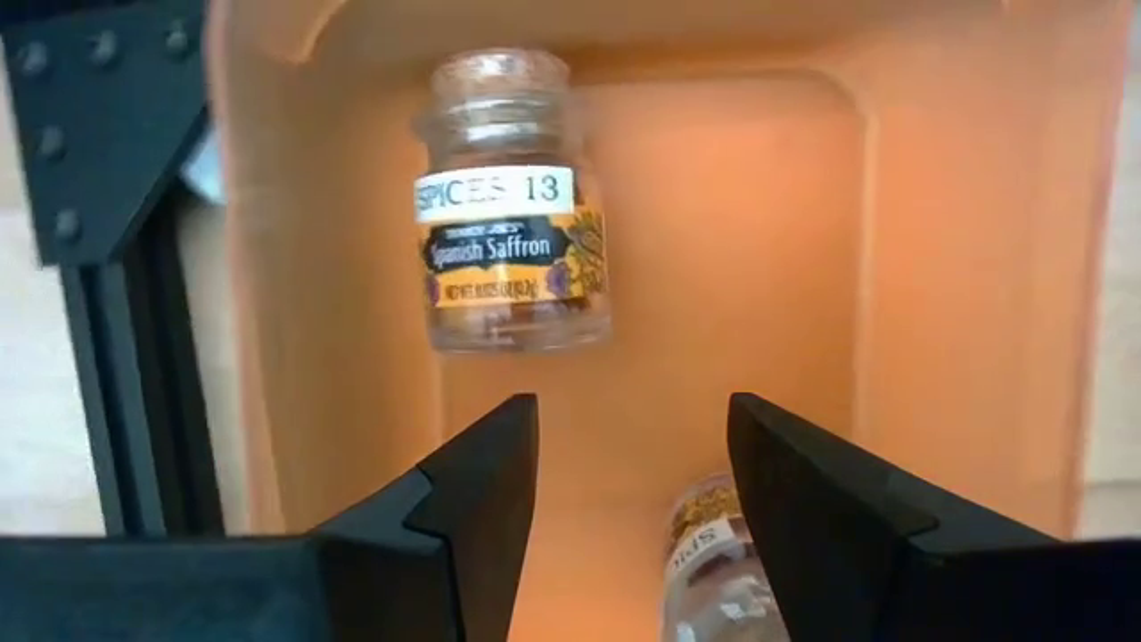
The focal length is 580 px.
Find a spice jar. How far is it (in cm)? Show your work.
Position in the image: (508, 214)
Opposite edges: (490, 51), (524, 348)
Apparent size = sqrt((524 - 490)**2 + (348 - 51)**2) = 299 px
True size ~ 6.1 cm
Distance from the camera = focal length * true size / apparent size = 580 * 6.1 / 299 = 11.8 cm
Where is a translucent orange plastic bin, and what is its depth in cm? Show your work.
Position in the image: (853, 145)
Opposite edges: (239, 321), (1090, 321)
Apparent size = 1090 - 239 = 851 px
True size ~ 18.5 cm
Distance from the camera = focal length * true size / apparent size = 580 * 18.5 / 851 = 12.6 cm
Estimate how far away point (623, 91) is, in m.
0.145
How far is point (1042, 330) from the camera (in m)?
0.137
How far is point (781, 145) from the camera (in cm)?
14.1
